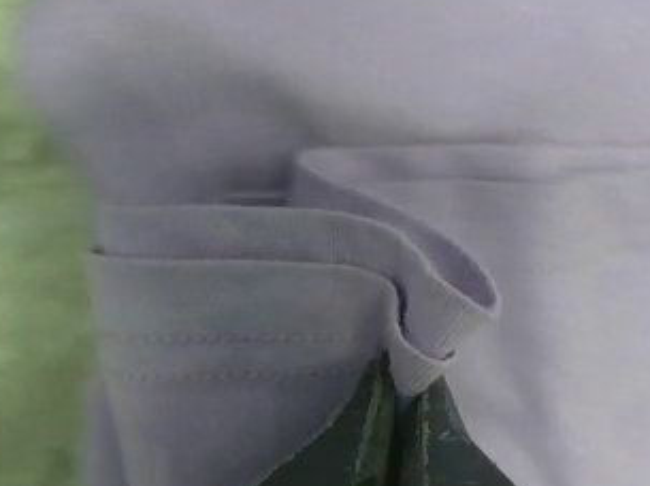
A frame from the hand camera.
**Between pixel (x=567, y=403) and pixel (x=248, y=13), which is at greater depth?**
pixel (x=567, y=403)

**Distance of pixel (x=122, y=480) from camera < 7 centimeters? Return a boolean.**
false

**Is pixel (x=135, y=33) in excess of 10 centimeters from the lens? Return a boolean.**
true

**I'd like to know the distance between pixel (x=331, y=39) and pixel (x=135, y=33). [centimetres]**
~3.7 centimeters

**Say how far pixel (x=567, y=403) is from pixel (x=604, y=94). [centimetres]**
~7.7 centimeters

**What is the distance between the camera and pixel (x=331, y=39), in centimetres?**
~17.0 centimeters

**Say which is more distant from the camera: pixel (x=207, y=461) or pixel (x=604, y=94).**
pixel (x=604, y=94)

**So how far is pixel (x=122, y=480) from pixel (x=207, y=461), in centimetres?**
~2.4 centimeters

